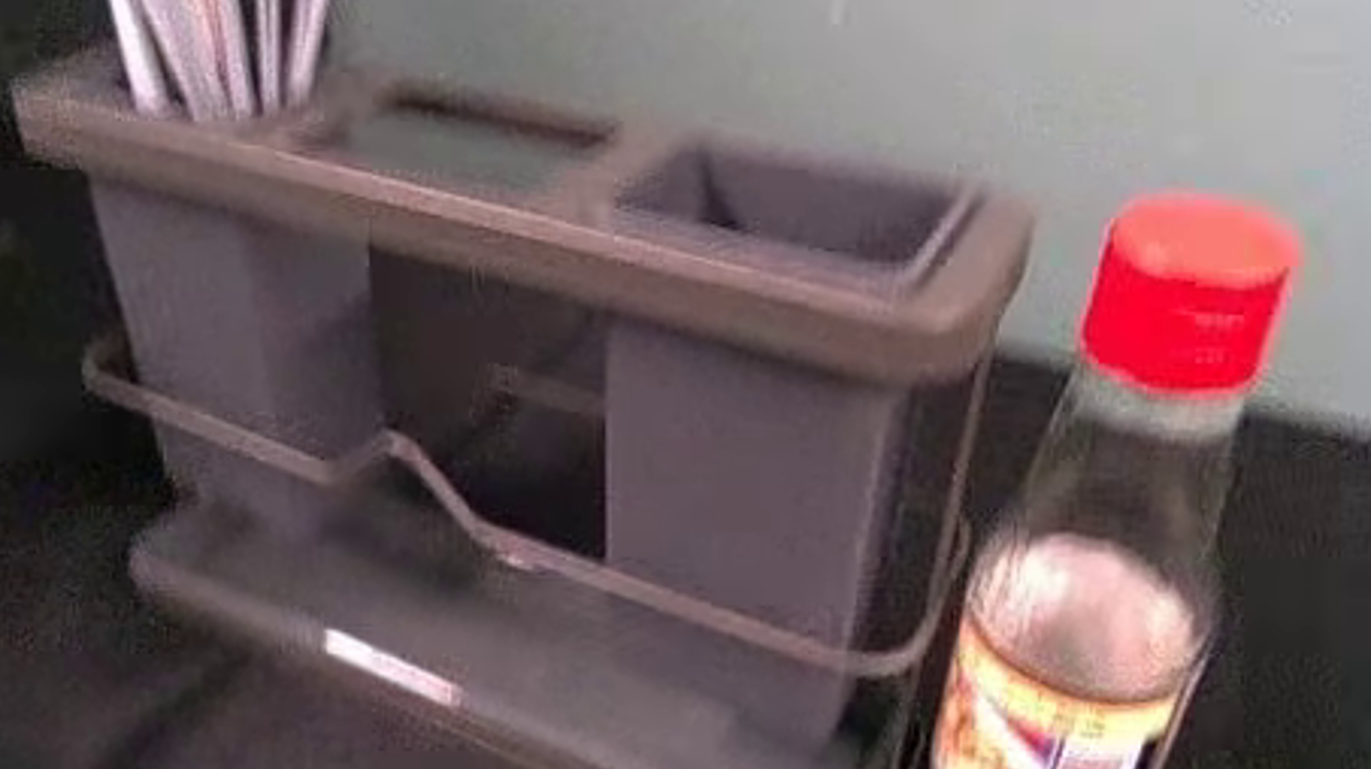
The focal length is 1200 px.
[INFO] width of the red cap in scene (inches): 1.1
